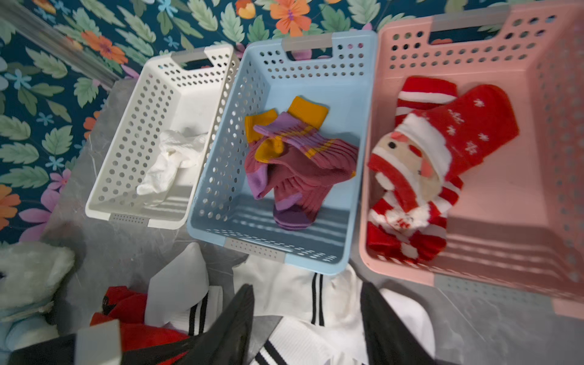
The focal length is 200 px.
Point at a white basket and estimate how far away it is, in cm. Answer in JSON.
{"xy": [177, 100], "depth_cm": 46.0}
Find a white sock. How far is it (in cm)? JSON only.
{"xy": [193, 322], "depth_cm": 30.3}
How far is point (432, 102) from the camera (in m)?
0.298
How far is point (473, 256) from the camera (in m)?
0.241
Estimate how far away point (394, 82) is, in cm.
33.6
